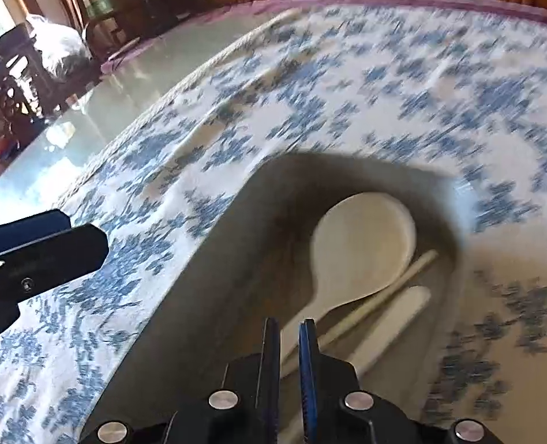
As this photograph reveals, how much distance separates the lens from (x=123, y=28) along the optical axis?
4.761 ft

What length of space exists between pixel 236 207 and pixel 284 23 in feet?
1.712

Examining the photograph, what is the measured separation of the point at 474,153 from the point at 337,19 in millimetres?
407

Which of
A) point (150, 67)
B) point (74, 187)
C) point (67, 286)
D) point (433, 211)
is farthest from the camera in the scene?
point (150, 67)

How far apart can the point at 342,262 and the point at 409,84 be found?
0.238 meters

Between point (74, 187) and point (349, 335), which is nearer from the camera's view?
point (349, 335)

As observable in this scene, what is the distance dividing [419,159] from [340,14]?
1.441ft

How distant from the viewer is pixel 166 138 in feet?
1.289

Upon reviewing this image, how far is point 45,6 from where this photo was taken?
1452 millimetres

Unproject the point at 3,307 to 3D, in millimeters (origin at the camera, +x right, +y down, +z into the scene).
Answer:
(-82, 24, 83)

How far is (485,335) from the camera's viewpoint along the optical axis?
153 mm

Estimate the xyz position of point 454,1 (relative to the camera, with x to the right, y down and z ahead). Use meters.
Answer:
(0.546, -0.694, 0.837)

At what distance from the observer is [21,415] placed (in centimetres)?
19.4

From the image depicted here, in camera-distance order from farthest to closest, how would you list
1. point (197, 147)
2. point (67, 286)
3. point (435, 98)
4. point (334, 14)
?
point (334, 14), point (197, 147), point (435, 98), point (67, 286)

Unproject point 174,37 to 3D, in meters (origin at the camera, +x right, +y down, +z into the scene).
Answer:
(-0.253, -0.471, 0.794)

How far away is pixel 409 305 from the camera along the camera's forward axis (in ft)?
0.558

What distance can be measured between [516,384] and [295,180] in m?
0.169

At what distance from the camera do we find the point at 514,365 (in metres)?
0.137

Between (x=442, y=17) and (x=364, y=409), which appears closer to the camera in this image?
(x=364, y=409)

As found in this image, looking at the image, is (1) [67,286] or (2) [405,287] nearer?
(2) [405,287]

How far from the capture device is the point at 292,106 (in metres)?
0.354

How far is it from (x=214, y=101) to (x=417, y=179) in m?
0.314

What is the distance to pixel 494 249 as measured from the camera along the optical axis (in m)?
0.183
